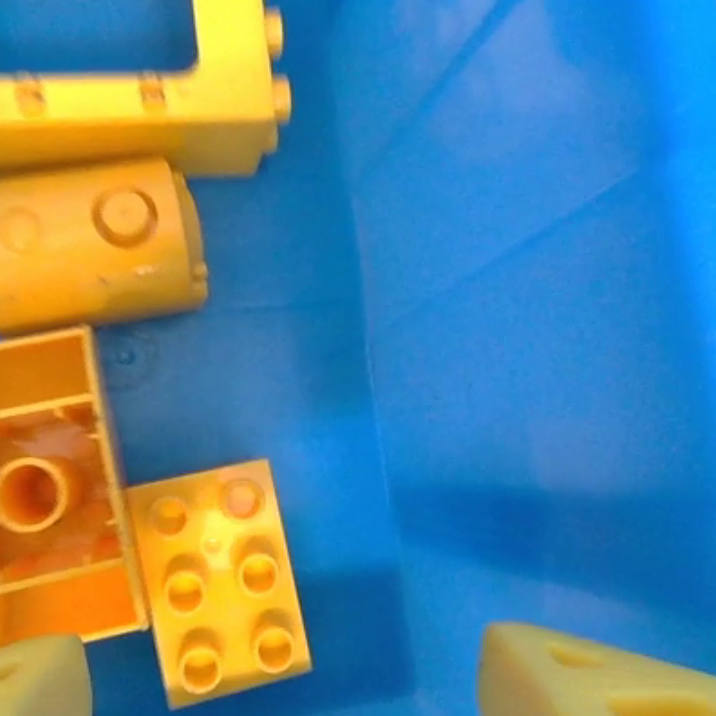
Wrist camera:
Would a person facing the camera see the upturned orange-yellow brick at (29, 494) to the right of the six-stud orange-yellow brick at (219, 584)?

yes

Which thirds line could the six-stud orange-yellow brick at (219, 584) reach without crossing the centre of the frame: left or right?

left

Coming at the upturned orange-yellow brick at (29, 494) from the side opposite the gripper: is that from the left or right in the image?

left

